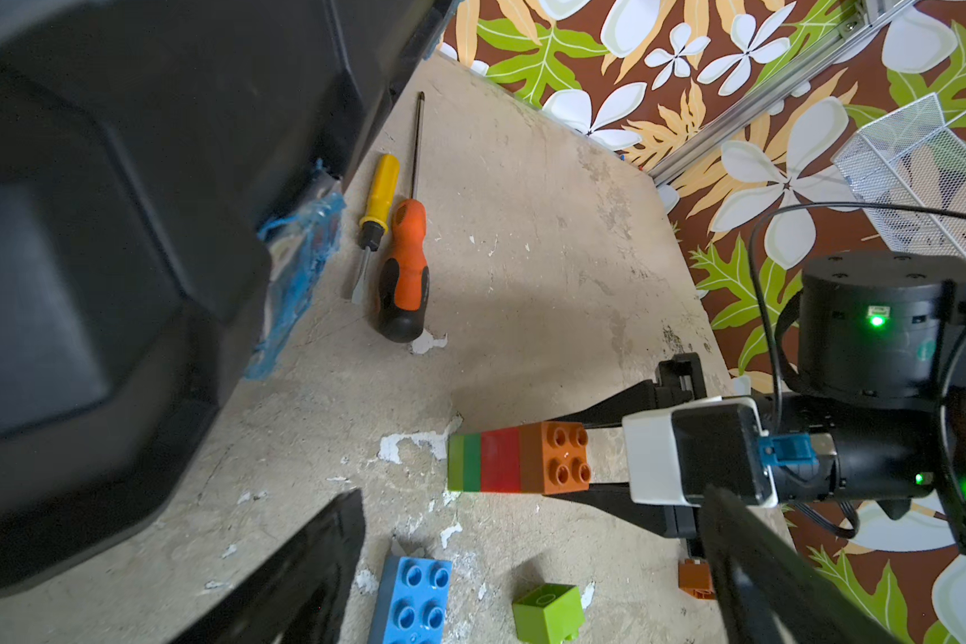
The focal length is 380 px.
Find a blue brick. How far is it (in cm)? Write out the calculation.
Pixel: (415, 583)
Edge pixels: (377, 598), (446, 607)
Apparent size = √((446 - 377)² + (607 - 598)²) = 70 px
Real size ≈ 3.5 cm
Distance from the camera = focal length × real size / apparent size = 380 × 3.5 / 70 = 19.0 cm
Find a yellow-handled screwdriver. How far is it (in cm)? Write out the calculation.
Pixel: (381, 197)
Edge pixels: (358, 303), (388, 154)
Apparent size = √((388 - 358)² + (303 - 154)²) = 152 px
Real size ≈ 11.8 cm
Distance from the camera = focal length × real size / apparent size = 380 × 11.8 / 152 = 29.5 cm
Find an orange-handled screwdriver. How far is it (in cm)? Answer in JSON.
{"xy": [403, 274], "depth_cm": 25.2}
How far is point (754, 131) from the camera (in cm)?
71.1
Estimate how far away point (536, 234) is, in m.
0.425
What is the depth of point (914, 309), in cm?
16.3
